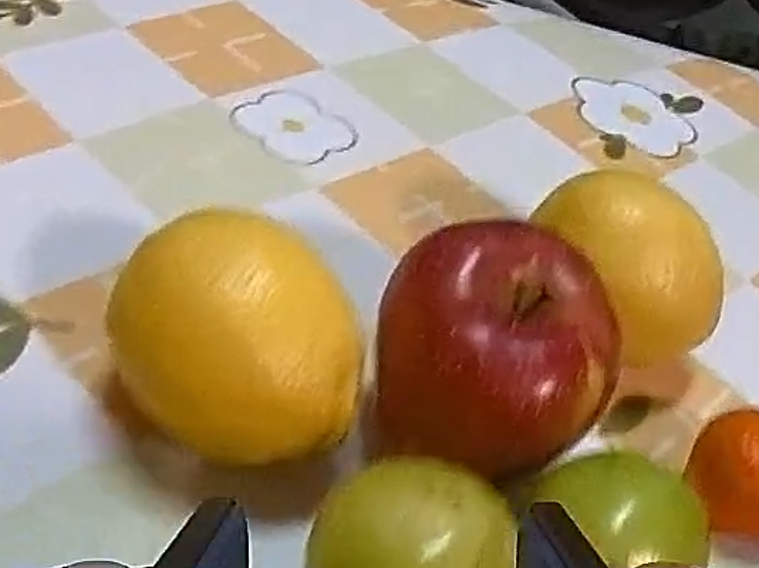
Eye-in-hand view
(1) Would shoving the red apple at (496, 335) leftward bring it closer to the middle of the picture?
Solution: yes
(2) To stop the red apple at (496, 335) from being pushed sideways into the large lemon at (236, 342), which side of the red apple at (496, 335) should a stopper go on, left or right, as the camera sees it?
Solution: left
